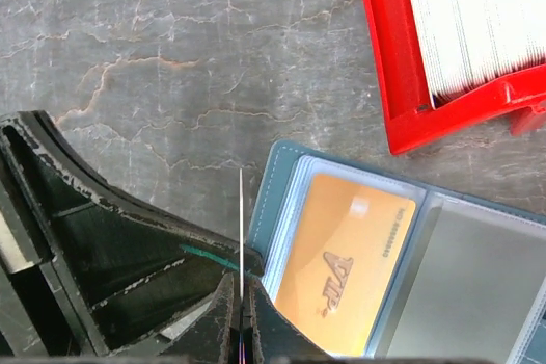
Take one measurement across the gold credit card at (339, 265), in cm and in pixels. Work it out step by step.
Real span ≈ 5.3 cm
Opposite edges: (290, 249), (389, 282)
Span in pixels = sqrt((389 - 290)^2 + (282 - 249)^2) = 104 px
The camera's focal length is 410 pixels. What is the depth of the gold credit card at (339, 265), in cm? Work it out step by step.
Distance from the camera = focal length * real span / span in pixels = 410 * 5.3 / 104 = 20.9 cm
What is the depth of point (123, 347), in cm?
16.5
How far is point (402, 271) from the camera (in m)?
0.203
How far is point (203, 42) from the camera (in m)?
0.258
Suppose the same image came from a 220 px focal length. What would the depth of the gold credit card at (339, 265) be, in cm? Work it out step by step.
Distance from the camera = focal length * real span / span in pixels = 220 * 5.3 / 104 = 11.2 cm
